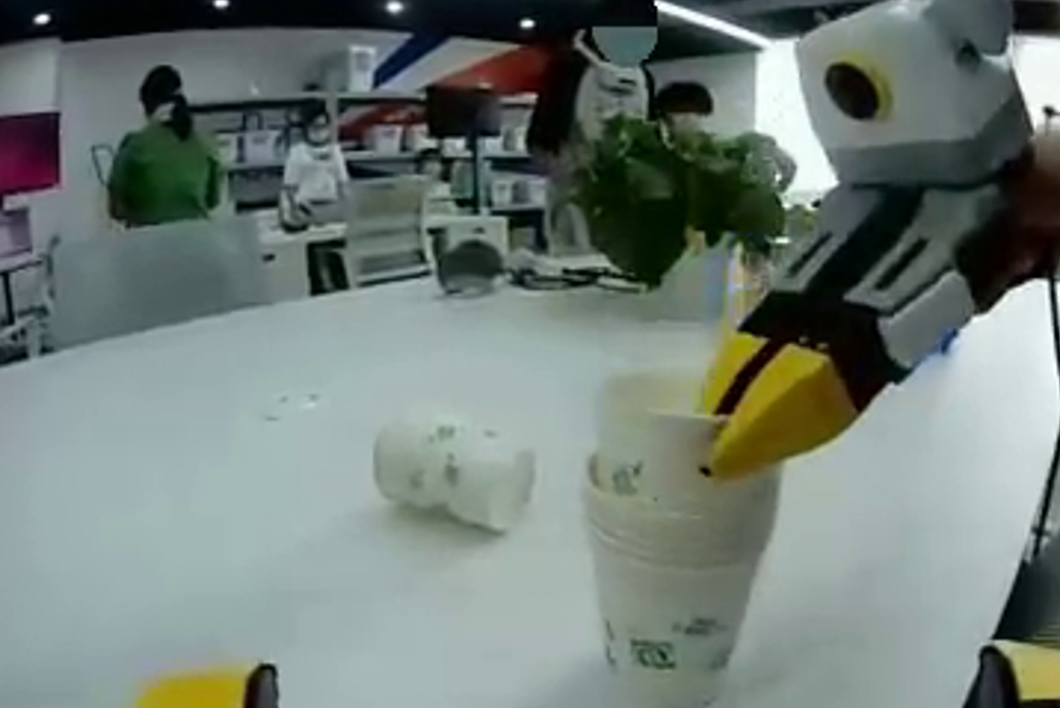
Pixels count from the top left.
Toward the cup, the potted plant must move in the image in this vertical direction: down.
The potted plant sits, compared with the cup, to the right in the photo.
Along the camera's depth axis, the cup relative to the potted plant is closer.
